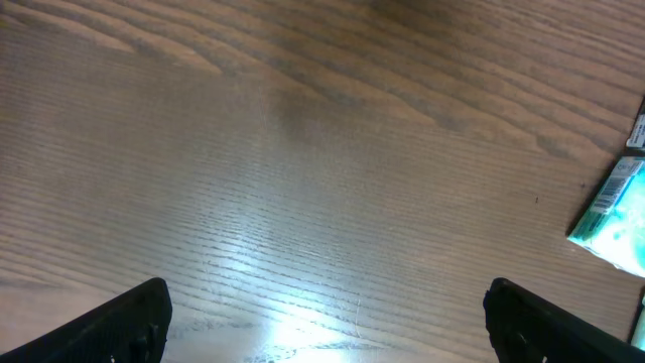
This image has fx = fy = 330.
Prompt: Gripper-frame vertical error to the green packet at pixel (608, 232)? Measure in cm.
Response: 6.4 cm down.

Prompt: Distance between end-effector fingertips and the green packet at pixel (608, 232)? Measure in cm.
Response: Approximately 25.0 cm.

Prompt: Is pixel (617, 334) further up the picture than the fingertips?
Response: No.

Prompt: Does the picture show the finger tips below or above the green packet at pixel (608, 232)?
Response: Below.

